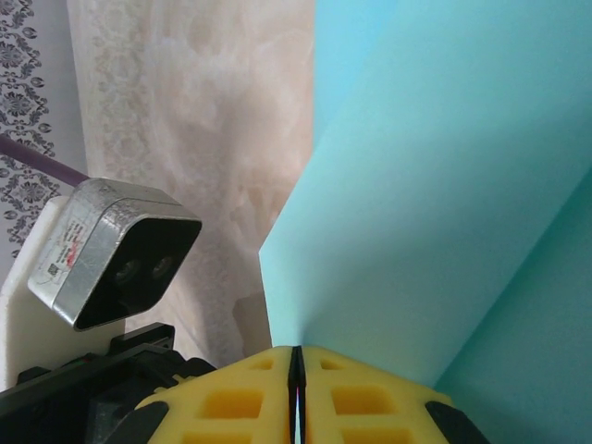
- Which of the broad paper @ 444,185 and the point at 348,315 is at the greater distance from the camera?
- The point at 348,315, it's more distant.
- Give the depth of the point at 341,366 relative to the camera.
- Close to 0.077 metres.
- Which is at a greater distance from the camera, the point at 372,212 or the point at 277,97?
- The point at 277,97, it's more distant.
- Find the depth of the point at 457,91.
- That's 0.060 metres.
